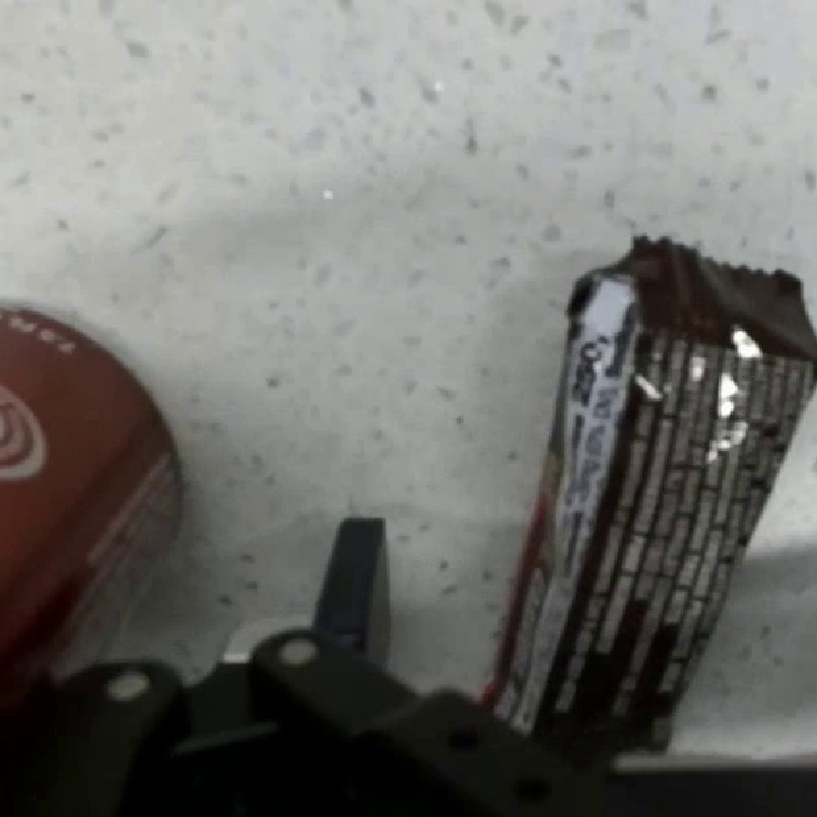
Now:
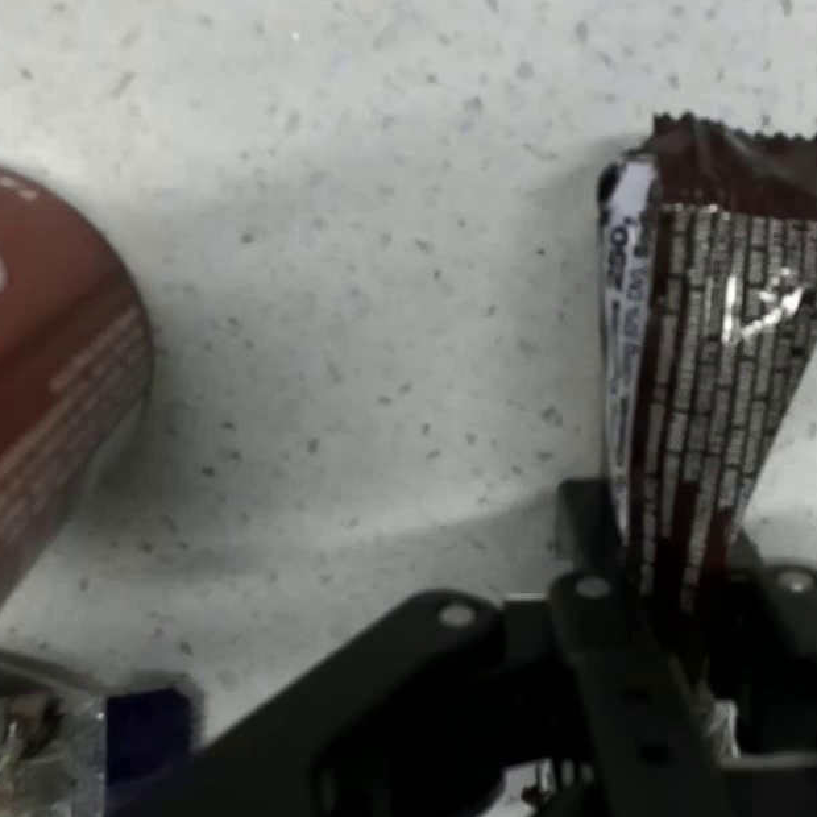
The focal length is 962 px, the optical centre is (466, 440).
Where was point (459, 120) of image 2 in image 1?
[486, 278]
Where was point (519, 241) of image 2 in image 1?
[542, 392]
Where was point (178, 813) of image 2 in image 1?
on the gripper
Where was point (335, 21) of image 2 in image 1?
[368, 184]
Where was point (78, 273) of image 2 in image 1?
[112, 430]
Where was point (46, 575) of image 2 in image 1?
hidden
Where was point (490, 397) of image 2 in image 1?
[508, 537]
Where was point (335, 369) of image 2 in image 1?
[355, 507]
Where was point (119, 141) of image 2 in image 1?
[151, 289]
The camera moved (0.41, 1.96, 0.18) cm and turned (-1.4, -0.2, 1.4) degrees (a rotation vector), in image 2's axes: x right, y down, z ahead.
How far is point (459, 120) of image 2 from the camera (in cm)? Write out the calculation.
Same point in image 1: (486, 278)
Lens distortion: small
Corrected for the turn = (486, 278) rotated by (1.4, 0.2, -1.4) degrees = (485, 253)
Parallax in y = 253 - 120 = 133 px
Pixels from centre = 253 - 440 = -187 px
Depth = (focal length × move down - pixels from centre × move ahead) / parallax = (962 × 1.96 - (-187) × 0.18) / 133 = (1885.52 - (-33.66)) / 133 = 1919.18 / 133 = 14.4 cm
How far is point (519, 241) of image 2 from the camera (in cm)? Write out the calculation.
Same point in image 1: (542, 392)
Lens distortion: small
Corrected for the turn = (542, 392) rotated by (1.4, 0.2, -1.4) degrees = (544, 366)
Parallax in y = 366 - 241 = 125 px
Pixels from centre = 366 - 440 = -74 px
Depth = (focal length × move down - pixels from centre × move ahead) / parallax = (962 × 1.96 - (-74) × 0.18) / 125 = (1885.52 - (-13.32)) / 125 = 1898.84 / 125 = 15.2 cm
